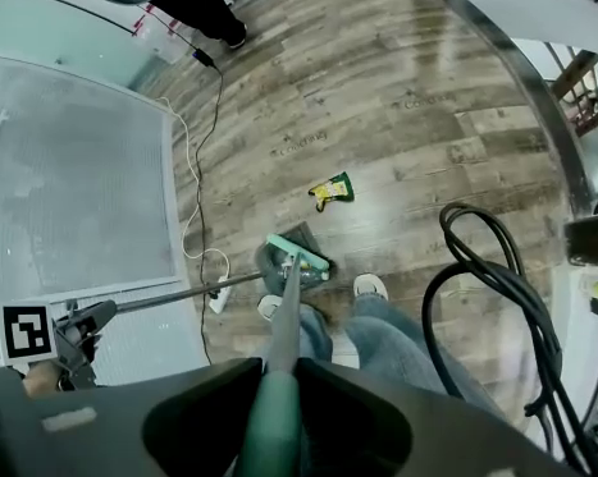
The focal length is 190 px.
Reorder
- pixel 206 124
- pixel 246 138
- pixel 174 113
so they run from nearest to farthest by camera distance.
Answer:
pixel 246 138, pixel 206 124, pixel 174 113

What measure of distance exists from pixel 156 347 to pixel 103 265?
1.797 ft

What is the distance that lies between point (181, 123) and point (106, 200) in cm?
81.4

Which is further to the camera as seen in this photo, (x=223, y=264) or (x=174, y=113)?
(x=174, y=113)

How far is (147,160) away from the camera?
1.094 m

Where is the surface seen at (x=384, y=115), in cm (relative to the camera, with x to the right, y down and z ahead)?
(35.6, -51.4, 73.1)

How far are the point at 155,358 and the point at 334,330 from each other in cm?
100.7

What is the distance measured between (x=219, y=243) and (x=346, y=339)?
0.818 m

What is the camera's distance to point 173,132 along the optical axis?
4.212 feet

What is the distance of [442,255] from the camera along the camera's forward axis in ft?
2.083

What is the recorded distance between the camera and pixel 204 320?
108.5 centimetres

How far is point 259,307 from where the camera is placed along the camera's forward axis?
0.896 m

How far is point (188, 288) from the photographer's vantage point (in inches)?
44.58

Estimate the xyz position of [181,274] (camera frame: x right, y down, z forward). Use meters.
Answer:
(-0.768, 0.218, 1.123)

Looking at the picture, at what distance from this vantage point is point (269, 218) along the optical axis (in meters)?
0.917

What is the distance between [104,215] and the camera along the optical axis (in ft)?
2.519

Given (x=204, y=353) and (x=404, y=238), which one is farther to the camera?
(x=204, y=353)

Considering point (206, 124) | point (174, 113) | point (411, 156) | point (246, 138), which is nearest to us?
point (411, 156)

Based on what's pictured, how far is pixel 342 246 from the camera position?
78.2cm

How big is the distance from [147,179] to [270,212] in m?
0.916

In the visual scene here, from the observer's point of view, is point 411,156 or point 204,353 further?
point 204,353

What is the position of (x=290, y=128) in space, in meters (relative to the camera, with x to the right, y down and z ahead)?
(-0.036, -0.531, 0.894)

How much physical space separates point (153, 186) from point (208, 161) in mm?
428
